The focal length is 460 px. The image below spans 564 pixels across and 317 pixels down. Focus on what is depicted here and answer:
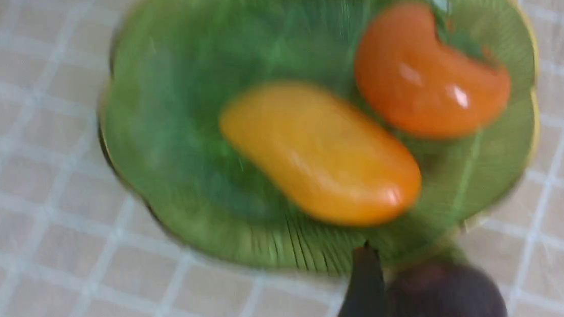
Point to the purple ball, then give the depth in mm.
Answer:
(445, 304), 218 mm

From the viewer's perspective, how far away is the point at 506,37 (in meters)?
0.26

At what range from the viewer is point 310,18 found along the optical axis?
12.21 inches

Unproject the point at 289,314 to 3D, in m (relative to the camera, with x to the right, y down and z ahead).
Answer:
(0.004, 0.094, 0.276)

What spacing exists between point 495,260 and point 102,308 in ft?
0.79

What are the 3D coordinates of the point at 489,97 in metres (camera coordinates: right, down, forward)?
(0.105, -0.031, 0.232)

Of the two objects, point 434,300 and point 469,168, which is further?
point 469,168

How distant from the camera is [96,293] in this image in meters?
0.29

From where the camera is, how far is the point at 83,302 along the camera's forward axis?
28.5cm

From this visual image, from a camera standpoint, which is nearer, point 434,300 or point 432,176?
point 434,300

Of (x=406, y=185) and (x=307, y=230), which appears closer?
(x=406, y=185)

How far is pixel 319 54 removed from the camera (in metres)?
0.31

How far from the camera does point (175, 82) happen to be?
0.31m

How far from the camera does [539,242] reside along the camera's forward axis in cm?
27.3

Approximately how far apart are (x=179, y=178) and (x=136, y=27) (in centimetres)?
9.6

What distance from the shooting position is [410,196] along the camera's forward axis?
0.762 feet

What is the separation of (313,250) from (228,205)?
0.205ft

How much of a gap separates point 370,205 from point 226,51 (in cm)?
15.0
